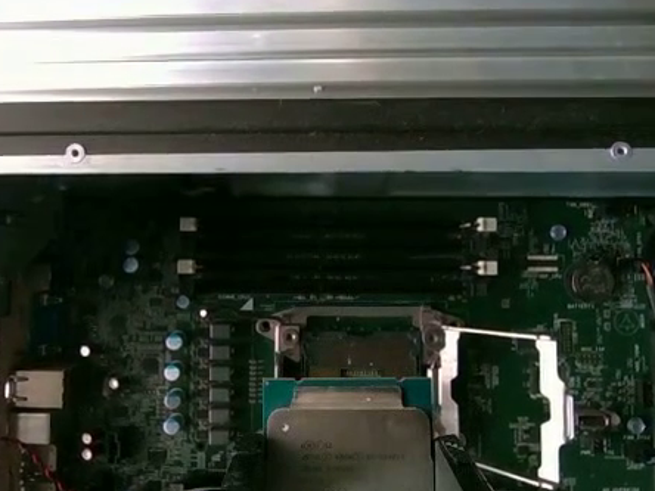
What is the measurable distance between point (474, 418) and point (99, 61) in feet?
0.91

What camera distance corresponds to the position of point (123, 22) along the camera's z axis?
32.2cm

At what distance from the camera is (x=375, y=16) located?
321mm

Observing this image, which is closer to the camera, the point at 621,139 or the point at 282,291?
the point at 621,139

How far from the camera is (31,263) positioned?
0.889 feet

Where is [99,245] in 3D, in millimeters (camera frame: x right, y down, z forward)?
(-117, 0, 296)

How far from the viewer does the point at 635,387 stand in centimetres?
29.3

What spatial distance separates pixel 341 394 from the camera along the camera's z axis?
0.16 meters

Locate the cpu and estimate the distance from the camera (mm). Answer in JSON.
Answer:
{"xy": [347, 482], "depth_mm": 153}

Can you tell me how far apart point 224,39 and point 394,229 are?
0.14m

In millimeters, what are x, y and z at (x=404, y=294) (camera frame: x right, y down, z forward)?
(38, 24, 293)

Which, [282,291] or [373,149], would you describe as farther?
[282,291]

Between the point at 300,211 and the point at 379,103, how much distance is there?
0.504 feet

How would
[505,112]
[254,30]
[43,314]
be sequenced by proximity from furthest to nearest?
[254,30], [43,314], [505,112]

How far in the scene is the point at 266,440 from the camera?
0.15 m

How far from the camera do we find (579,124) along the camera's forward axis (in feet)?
0.48

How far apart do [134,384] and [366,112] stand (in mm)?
209

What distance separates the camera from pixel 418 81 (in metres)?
0.32
